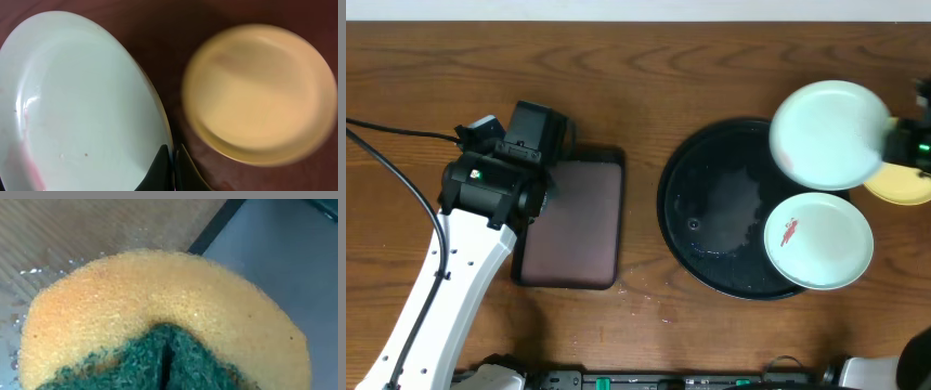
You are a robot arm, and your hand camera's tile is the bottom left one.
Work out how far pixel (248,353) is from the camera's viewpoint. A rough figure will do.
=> roughly 8 cm
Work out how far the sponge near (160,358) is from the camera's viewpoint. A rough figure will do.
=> roughly 7 cm
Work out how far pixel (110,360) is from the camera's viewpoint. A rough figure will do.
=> roughly 7 cm
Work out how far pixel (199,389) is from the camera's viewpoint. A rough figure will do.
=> roughly 7 cm
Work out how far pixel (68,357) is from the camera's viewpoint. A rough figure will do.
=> roughly 8 cm
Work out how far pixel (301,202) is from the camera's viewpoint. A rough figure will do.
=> roughly 31 cm
